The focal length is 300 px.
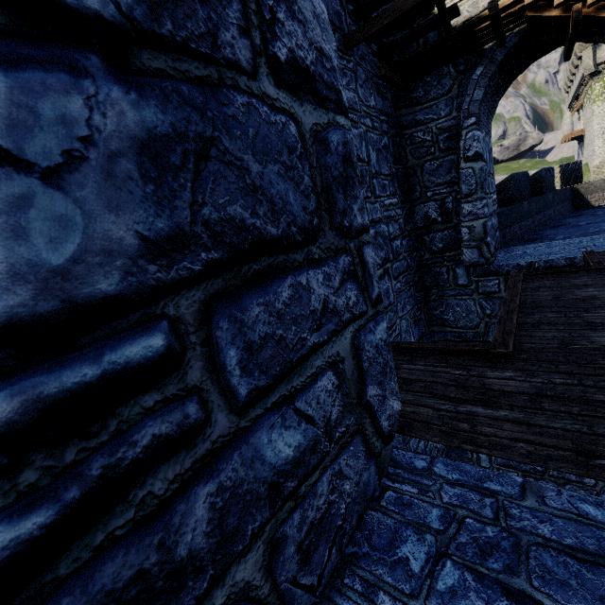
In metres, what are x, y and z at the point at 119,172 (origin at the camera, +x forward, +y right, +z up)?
(0.76, -0.46, 0.33)

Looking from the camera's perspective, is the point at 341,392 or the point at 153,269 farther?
the point at 341,392

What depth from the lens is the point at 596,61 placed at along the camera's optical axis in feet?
89.4

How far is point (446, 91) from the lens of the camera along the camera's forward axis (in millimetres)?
6164

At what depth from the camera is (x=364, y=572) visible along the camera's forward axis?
139 centimetres

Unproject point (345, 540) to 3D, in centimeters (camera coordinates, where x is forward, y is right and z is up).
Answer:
(150, 21, -118)

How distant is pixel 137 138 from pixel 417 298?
7406 millimetres

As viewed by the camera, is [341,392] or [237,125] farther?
[341,392]

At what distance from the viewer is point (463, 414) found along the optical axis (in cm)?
223

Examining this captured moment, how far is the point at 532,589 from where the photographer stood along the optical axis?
119 cm

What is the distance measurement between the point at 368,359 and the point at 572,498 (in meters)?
1.18

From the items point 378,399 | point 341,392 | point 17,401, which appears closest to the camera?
point 17,401

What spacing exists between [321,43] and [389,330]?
5.16 meters

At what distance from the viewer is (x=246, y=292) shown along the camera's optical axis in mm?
1066

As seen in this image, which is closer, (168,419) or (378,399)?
(168,419)

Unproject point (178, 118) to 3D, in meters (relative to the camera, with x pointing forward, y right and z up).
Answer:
(0.90, -0.37, 0.54)

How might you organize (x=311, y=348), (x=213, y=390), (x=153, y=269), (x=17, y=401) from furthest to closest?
(x=311, y=348), (x=213, y=390), (x=153, y=269), (x=17, y=401)

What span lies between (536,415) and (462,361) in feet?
2.99

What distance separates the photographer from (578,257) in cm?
577

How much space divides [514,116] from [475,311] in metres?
100

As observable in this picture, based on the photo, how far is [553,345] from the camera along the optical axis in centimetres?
286

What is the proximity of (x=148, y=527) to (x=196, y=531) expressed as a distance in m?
0.16

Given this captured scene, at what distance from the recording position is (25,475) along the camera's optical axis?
60 cm
